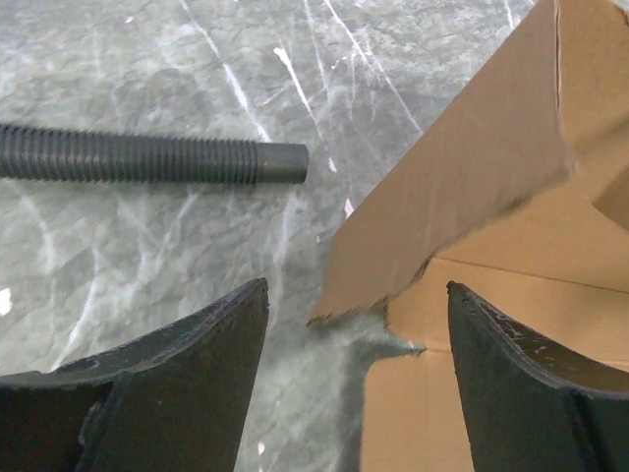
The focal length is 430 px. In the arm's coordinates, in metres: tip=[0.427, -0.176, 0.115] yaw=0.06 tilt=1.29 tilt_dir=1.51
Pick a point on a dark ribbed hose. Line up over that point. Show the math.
Dark ribbed hose: pixel (15, 151)
Where the gripper would land: (292, 329)
Error right in the image ~ -0.137 m
Error up in the image ~ 0.062 m
Image right, in the arm's axes = (cos(yaw), sin(yaw)) = (cos(0.06), sin(0.06)) = (0.998, 0.060)
Image up, in the arm's axes = (-sin(yaw), cos(yaw)) = (-0.060, 0.998)
Move = error right * image right + error up * image up = -0.137 * (0.998, 0.060) + 0.062 * (-0.060, 0.998) = (-0.140, 0.054) m
Goal = tip + move = (0.427, -0.176) + (-0.140, 0.054) = (0.287, -0.122) m
Distance to move = sqrt((-0.140)**2 + 0.054**2) = 0.150 m
Lined up to begin with (within 0.02 m)? 0.150 >= 0.02, so no
